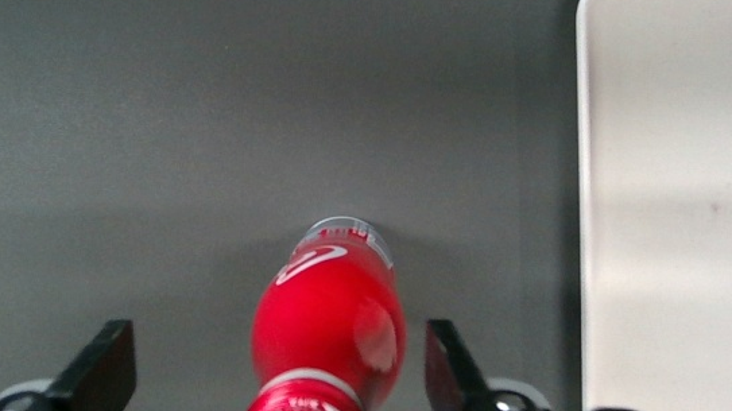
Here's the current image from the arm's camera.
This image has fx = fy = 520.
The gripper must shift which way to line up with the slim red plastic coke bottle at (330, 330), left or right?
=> The answer is right.
